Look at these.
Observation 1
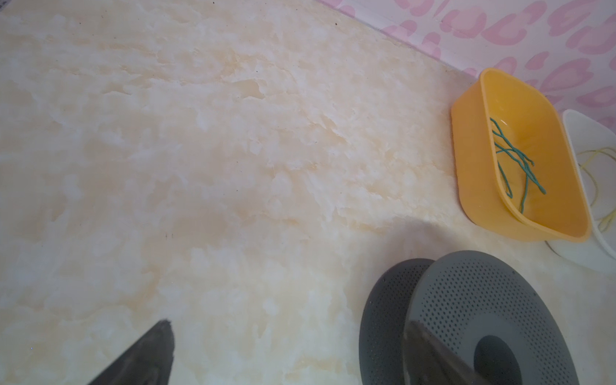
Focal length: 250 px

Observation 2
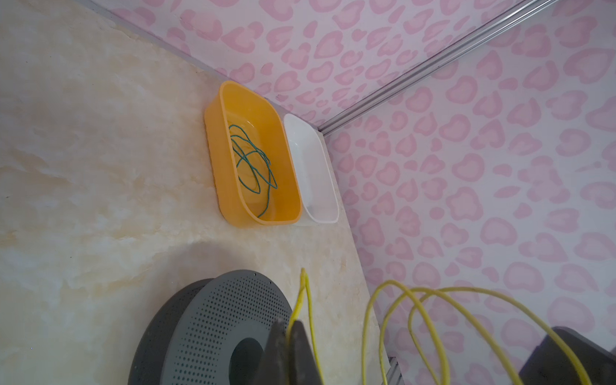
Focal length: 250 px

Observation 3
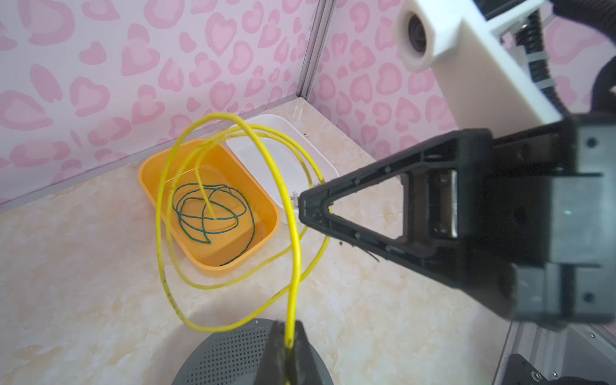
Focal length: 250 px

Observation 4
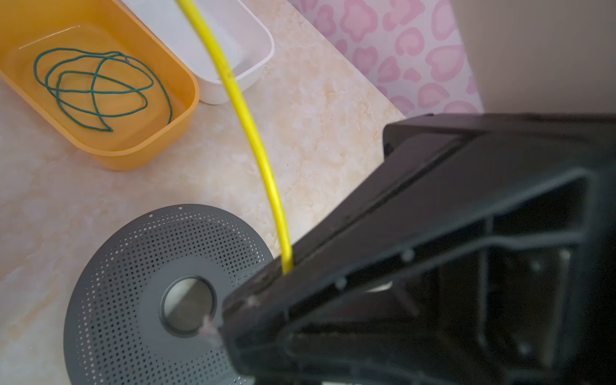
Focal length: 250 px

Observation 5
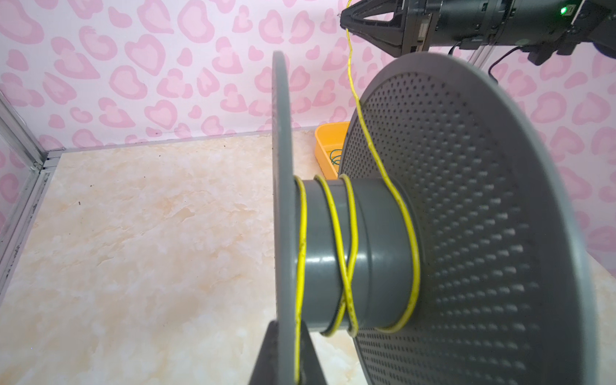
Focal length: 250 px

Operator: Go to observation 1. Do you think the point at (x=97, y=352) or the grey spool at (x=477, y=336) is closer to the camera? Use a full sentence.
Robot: Of the point at (x=97, y=352) and the grey spool at (x=477, y=336), the camera is closer to the point at (x=97, y=352).
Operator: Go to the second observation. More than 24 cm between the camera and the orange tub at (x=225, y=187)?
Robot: Yes.
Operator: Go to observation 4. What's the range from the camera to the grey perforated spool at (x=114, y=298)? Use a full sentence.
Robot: The distance from the camera to the grey perforated spool at (x=114, y=298) is 21.2 cm.
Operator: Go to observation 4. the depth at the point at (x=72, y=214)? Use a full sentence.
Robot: Seen from the camera, the point at (x=72, y=214) lies at a depth of 26.9 cm.
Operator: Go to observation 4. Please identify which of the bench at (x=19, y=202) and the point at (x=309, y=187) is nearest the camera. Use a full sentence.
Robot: Of the bench at (x=19, y=202) and the point at (x=309, y=187), nearest the camera position is the bench at (x=19, y=202).
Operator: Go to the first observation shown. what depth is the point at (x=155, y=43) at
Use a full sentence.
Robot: The point at (x=155, y=43) is at a depth of 28.6 cm.
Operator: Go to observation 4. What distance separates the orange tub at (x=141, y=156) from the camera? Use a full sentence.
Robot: In camera coordinates, the orange tub at (x=141, y=156) has a depth of 28.6 cm.
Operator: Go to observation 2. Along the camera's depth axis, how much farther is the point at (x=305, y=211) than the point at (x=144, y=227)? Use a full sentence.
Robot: The range offset of the point at (x=305, y=211) beyond the point at (x=144, y=227) is 20.7 cm.
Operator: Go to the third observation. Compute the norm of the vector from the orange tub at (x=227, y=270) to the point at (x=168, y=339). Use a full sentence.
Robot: As the crow flies, the orange tub at (x=227, y=270) to the point at (x=168, y=339) is 11.8 cm.
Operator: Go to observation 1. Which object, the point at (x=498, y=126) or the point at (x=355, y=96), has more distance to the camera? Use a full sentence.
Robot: Between the point at (x=498, y=126) and the point at (x=355, y=96), the greater distance from the camera belongs to the point at (x=498, y=126).
